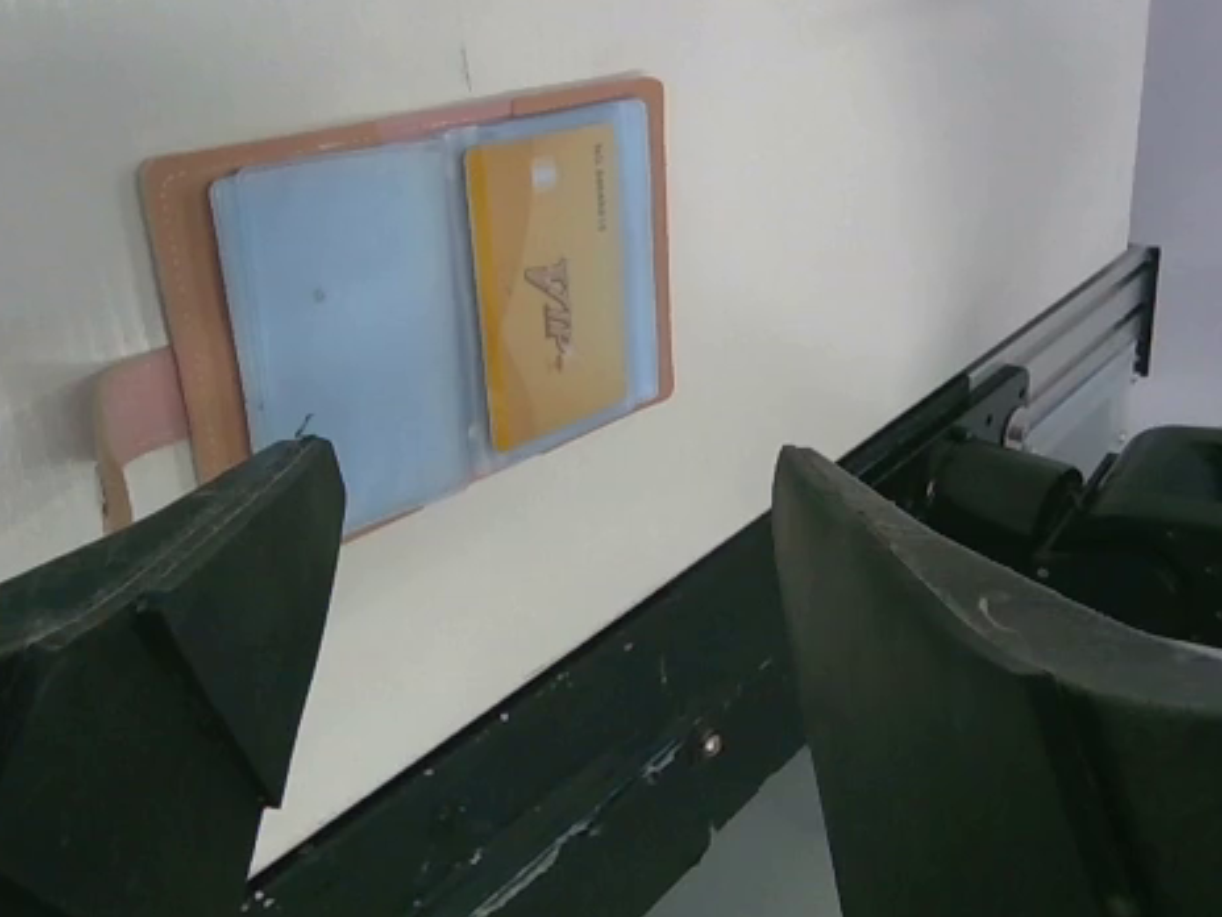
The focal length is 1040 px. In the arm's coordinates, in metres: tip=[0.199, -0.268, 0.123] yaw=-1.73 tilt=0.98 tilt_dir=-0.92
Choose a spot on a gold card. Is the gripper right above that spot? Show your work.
Gold card: at (546, 196)
Spot straight below the gripper: (206, 331)
Error right in the picture ≈ 0.097 m
Error up in the picture ≈ 0.023 m
Picture right, in the arm's axes = (cos(yaw), sin(yaw)) = (cos(-1.73), sin(-1.73)) = (-0.159, -0.987)
Picture up, in the arm's axes = (-sin(yaw), cos(yaw)) = (0.987, -0.159)
Move = error right · picture right + error up · picture up = 0.097 · (-0.159, -0.987) + 0.023 · (0.987, -0.159) = (0.007, -0.099) m
New position = tip + move = (0.199, -0.268) + (0.007, -0.099) = (0.206, -0.367) m
Distance to move = √(0.007² + (-0.099)²) = 0.099 m
Lined up (within 0.02 m)? 0.099 ≥ 0.02, so no
